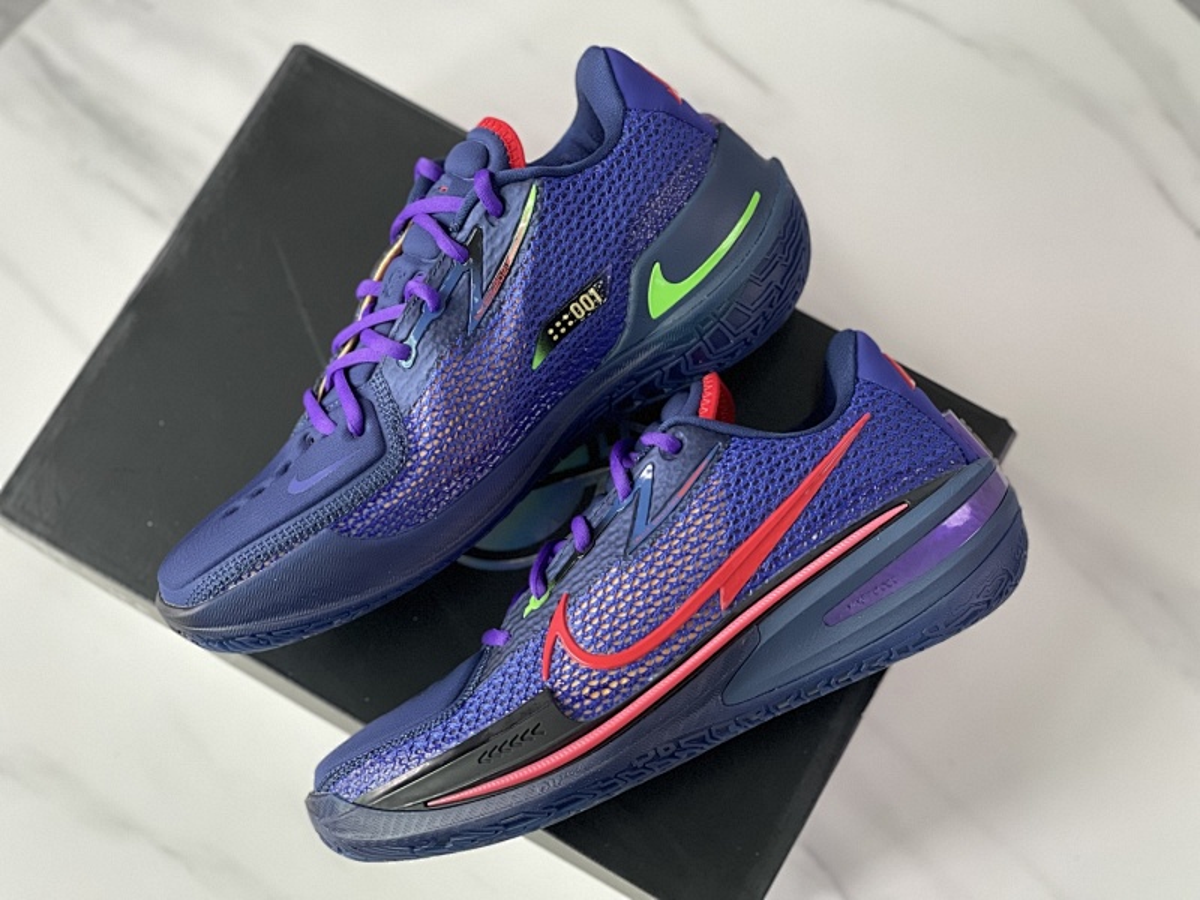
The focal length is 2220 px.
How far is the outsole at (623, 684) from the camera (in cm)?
87.1
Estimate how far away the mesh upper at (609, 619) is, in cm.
88.2
